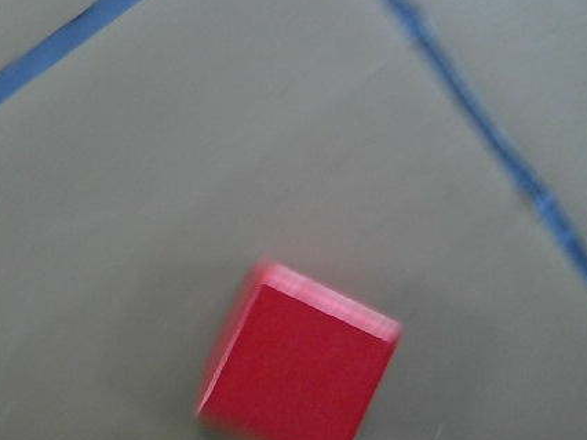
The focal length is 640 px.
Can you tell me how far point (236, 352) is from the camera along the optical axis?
0.203 metres

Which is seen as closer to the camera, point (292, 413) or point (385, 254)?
point (292, 413)

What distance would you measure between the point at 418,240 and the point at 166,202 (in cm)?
10.1

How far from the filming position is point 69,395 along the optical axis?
242 millimetres

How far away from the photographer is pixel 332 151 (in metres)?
0.257

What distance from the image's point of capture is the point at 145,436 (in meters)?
0.245

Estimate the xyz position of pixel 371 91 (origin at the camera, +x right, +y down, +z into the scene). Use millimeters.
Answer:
(31, -51, 259)

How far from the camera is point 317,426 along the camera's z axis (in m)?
0.205

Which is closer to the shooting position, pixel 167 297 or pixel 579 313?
pixel 167 297

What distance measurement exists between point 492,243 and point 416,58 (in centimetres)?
8.0

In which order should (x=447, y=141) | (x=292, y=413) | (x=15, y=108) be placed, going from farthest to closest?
(x=447, y=141), (x=15, y=108), (x=292, y=413)

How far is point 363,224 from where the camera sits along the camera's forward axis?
25.7 cm

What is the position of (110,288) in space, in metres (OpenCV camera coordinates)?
(-0.071, 0.027, 0.245)

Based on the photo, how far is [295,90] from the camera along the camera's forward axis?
255 mm

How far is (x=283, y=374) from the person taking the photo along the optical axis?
0.204 metres

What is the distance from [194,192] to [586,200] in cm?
15.9

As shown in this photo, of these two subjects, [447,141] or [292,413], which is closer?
[292,413]

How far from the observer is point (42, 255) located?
24.2 centimetres

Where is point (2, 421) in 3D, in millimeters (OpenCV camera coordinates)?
(-112, 77, 239)

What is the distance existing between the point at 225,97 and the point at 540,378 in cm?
17.0

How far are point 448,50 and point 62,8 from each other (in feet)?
0.503

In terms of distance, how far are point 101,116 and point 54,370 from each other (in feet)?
0.327

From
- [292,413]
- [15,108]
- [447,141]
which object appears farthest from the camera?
[447,141]
